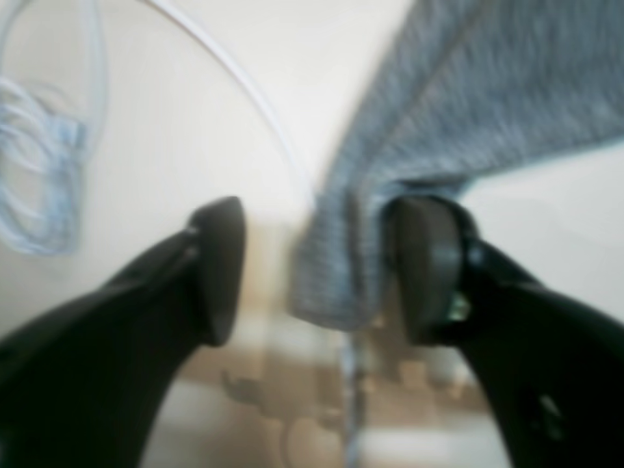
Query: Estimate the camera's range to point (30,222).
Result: 227 millimetres
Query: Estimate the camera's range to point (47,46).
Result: 182 millimetres
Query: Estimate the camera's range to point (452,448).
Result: 142 millimetres
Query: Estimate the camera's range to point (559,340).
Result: 59 millimetres
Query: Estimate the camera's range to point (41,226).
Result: 223 millimetres
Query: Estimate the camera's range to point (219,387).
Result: 194 millimetres
